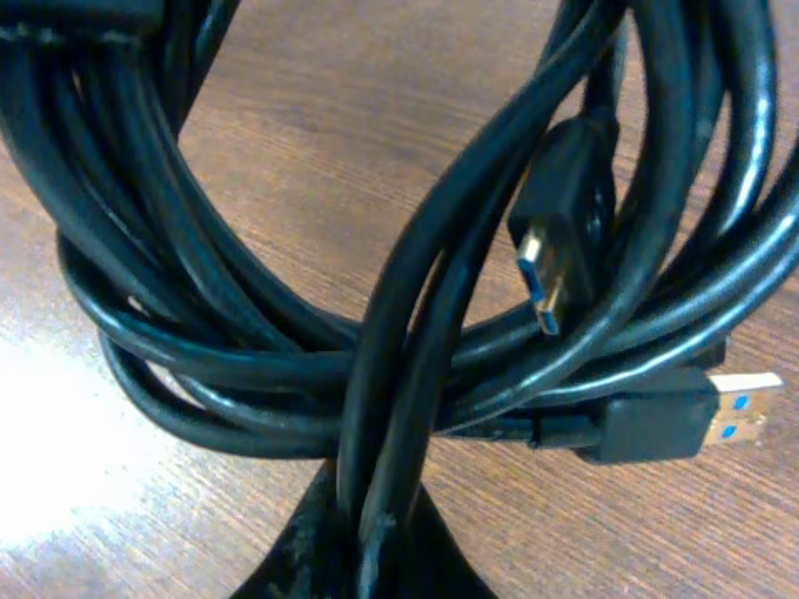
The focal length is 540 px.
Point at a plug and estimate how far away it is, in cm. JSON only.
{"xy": [561, 215], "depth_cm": 7.0}
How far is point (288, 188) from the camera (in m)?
0.263
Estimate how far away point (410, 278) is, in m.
0.076
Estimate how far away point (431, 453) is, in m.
0.200
